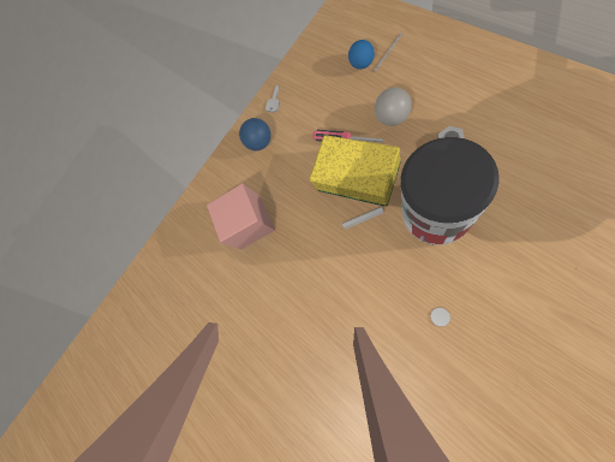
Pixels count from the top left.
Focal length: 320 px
The range from the camera to the ball at 393,106 is 0.357 metres.
Ranking the can at 447,189 and the coin at 440,317 by depth, the farther comes out as the coin.
For point 118,208 versus the block at 239,217, the deeper object is point 118,208.
The photo places the screwdriver at 321,132 at a depth of 0.406 metres.
The sponge at 356,170 lies at roughly 0.354 metres from the camera.
